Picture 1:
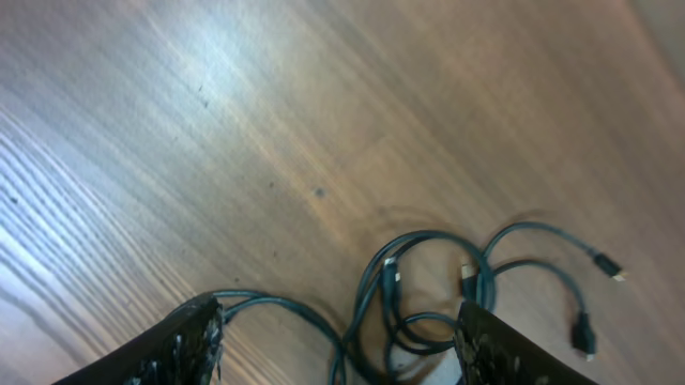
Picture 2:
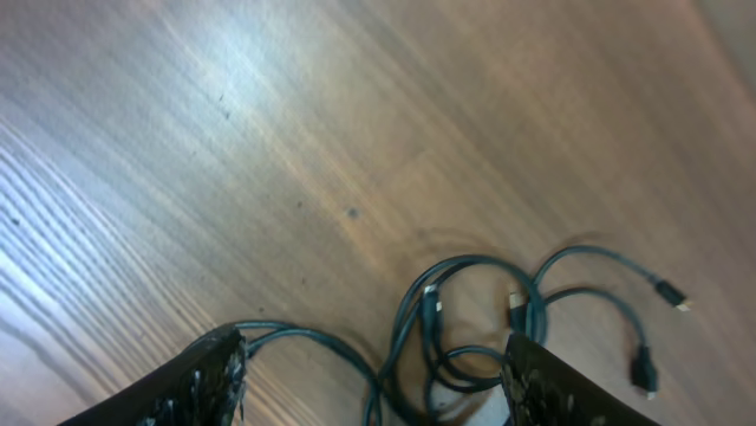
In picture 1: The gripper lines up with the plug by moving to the right.
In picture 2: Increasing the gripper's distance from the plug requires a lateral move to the left.
